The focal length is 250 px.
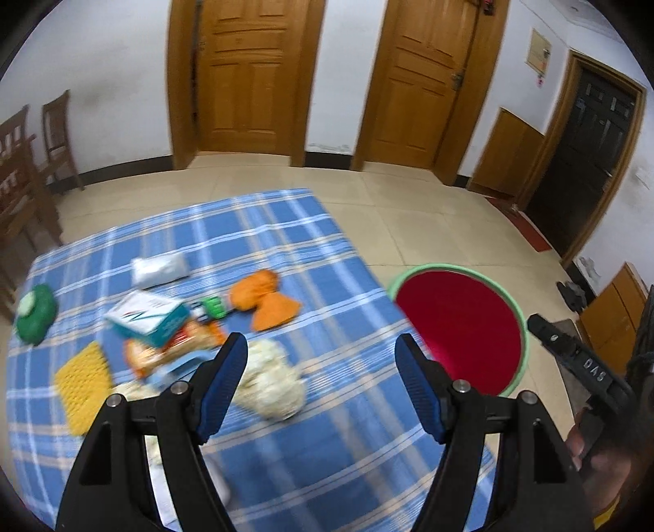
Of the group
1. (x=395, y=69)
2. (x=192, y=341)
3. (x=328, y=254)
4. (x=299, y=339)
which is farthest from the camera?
(x=395, y=69)

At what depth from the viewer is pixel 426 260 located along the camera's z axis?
3.981 feet

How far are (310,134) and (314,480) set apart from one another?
1778mm

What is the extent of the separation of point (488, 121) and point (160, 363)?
2.41 m

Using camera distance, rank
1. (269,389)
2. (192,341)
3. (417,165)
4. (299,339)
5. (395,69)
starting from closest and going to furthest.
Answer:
(269,389) < (192,341) < (299,339) < (395,69) < (417,165)

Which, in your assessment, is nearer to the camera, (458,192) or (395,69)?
(395,69)

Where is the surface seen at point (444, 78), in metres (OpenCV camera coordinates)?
(0.985, -1.575, 1.433)

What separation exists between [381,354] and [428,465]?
12.3cm

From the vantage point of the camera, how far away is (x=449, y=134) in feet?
5.86

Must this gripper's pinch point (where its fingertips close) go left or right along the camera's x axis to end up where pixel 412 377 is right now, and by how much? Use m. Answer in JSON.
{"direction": "right", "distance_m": 0.036}

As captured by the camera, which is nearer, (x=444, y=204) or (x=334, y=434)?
(x=334, y=434)

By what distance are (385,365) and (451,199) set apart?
1.95 metres

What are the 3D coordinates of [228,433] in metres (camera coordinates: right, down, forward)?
(-0.078, 0.134, 0.164)

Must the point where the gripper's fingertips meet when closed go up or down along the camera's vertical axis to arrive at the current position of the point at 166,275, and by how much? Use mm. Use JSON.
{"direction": "up", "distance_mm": 29}

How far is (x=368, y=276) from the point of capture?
0.997 feet

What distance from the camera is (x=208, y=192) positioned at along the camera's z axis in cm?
136.6

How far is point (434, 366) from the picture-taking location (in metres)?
0.09

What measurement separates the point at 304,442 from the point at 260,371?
0.07 m

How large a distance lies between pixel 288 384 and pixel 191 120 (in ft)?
6.67

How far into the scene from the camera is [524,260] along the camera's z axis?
4.625 ft

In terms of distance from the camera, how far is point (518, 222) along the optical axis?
6.055 feet

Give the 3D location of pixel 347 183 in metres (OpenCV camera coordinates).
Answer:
(0.157, -0.586, 1.627)

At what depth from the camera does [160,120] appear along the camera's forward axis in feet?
4.03

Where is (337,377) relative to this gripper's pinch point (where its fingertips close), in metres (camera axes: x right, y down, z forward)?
(0.013, 0.062, 0.083)

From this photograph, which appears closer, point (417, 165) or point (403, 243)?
point (403, 243)

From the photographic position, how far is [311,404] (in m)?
0.19

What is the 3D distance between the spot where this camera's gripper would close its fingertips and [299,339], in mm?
112
